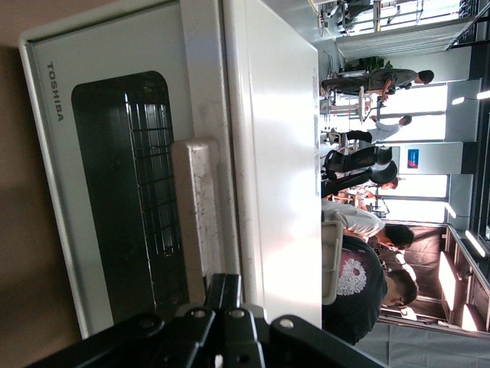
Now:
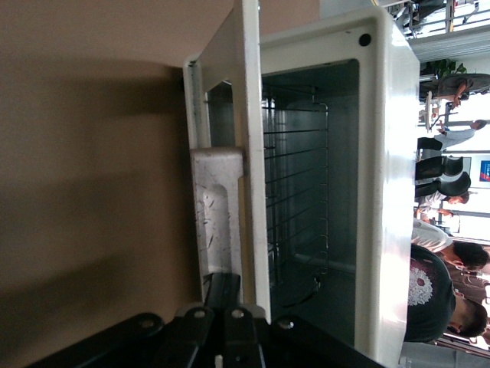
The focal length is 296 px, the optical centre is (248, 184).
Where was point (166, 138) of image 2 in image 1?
[13, 138]
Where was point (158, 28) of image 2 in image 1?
out of view
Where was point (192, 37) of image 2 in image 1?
[48, 12]
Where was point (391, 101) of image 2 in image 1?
[255, 89]
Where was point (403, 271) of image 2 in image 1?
[308, 275]
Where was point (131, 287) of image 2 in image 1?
out of view
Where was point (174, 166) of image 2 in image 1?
[29, 173]
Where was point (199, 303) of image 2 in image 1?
on the gripper
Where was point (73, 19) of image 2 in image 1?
out of view
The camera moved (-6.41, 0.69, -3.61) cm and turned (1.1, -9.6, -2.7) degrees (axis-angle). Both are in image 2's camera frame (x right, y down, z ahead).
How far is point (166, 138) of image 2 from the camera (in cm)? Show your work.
Same point in image 1: (13, 138)
Lens distortion: small
With the camera's turn undone = (13, 138) rotated by (-1.1, 9.6, 2.7) degrees = (87, 140)
Disparity in x = 87 - 166 = -79 px
Pixels from centre = 87 - 248 = -161 px
Depth = (focal length · move right - pixels from centre · move ahead) / disparity = (296 · (-6.41) - (-161) · (-3.61)) / (-79) = (-1897.36 - 581.21) / (-79) = -2478.57 / (-79) = 31.4 cm
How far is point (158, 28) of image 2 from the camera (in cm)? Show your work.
Same point in image 1: out of view, so can't triangulate
Depth ≈ 29.2 cm
